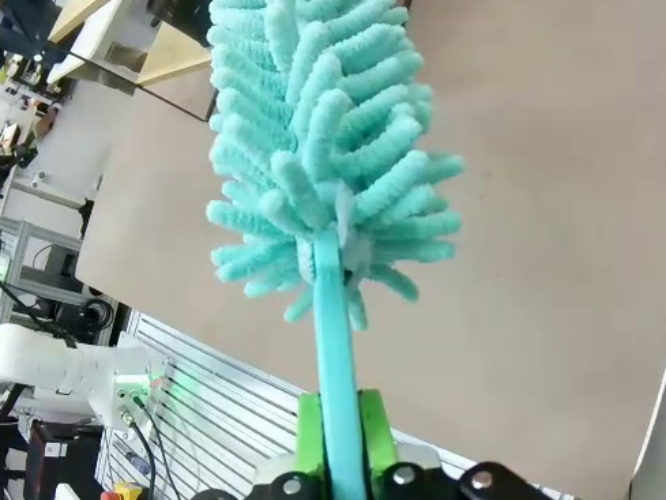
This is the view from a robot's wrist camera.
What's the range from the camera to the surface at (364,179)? 14.2cm.
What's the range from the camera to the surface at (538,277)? 44.7cm.
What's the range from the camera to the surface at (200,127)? 89.1cm.
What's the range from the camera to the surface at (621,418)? 36.2cm.
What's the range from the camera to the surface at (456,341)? 48.2cm.
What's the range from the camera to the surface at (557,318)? 42.5cm.
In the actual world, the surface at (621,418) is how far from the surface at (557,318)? 11.4cm.
